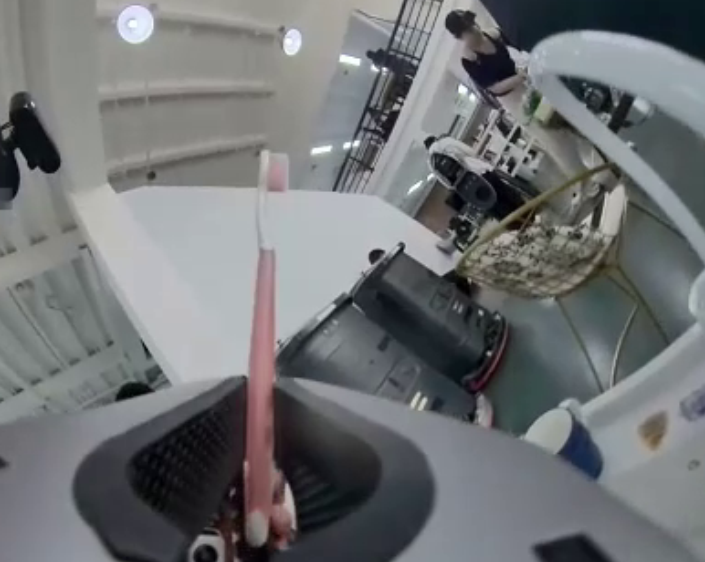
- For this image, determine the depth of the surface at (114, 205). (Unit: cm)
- 101.5 cm
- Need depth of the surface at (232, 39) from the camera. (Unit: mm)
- 3536 mm
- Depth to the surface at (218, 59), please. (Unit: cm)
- 361.2 cm
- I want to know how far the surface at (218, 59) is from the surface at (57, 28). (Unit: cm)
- 450.7 cm
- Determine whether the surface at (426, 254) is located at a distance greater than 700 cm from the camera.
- No
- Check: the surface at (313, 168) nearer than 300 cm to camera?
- No
